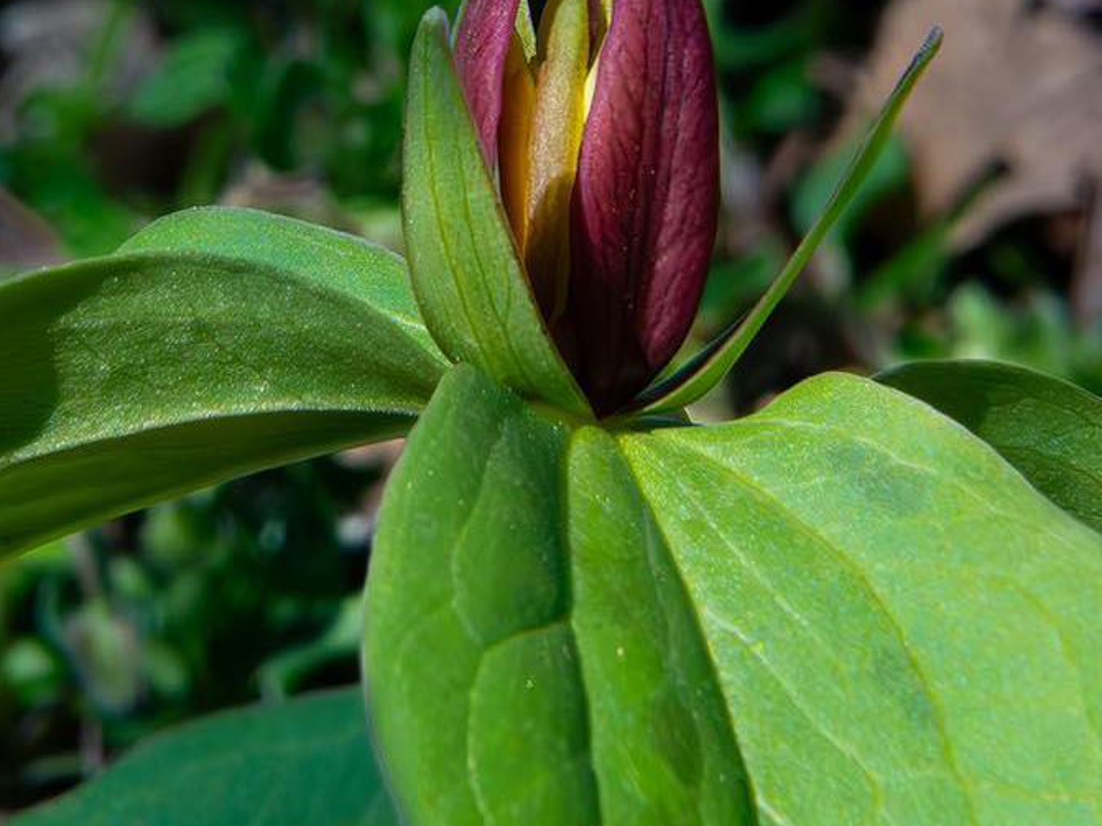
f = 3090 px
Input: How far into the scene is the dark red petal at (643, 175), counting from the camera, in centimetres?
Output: The dark red petal at (643, 175) sits about 24.4cm away.
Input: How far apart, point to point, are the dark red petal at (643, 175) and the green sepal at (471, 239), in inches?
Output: ~0.8in
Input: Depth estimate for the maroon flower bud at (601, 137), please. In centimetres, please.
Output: I'd estimate 24.2cm.
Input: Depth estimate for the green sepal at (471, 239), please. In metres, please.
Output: Depth: 0.232m.
